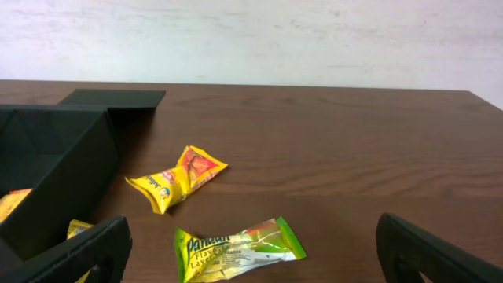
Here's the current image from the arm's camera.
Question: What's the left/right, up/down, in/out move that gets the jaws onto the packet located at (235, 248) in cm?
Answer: left: 1.4 cm; down: 12.4 cm; forward: 10.8 cm

